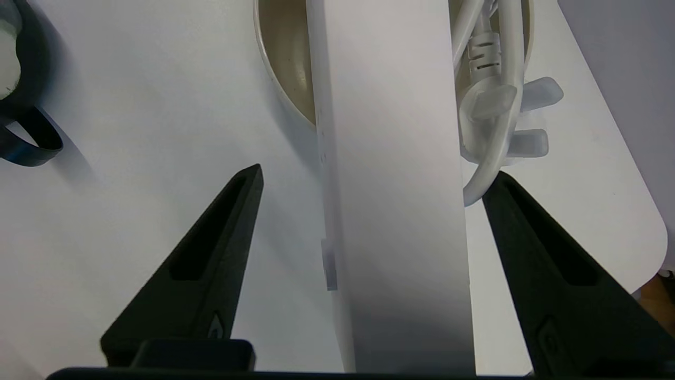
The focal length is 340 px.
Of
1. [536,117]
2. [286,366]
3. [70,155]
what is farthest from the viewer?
[536,117]

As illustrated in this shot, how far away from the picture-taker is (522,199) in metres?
0.108

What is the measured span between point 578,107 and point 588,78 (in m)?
0.022

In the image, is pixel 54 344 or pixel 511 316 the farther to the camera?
pixel 511 316

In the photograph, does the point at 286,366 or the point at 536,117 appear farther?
the point at 536,117

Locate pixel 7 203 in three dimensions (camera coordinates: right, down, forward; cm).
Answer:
(-16.2, 0.5, 16.6)

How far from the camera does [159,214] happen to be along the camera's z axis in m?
0.182

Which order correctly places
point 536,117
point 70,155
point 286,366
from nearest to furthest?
1. point 70,155
2. point 286,366
3. point 536,117

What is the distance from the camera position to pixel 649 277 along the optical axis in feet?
0.858

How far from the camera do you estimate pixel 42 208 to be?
0.556 feet

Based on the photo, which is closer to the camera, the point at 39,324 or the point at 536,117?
the point at 39,324

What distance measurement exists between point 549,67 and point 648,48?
50 mm

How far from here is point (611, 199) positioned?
25.1cm

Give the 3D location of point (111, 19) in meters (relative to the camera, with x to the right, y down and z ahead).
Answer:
(-0.116, -0.088, 0.172)

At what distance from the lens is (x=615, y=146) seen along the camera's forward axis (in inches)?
9.79

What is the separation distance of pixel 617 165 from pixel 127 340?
0.310m

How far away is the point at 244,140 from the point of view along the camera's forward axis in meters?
0.190

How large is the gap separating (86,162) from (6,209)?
0.042 meters

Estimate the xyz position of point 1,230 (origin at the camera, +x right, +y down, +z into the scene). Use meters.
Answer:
(-0.165, 0.018, 0.166)

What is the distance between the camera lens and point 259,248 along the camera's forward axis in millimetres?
195

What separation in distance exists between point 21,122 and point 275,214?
0.119 metres

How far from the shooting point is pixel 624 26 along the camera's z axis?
0.683 feet
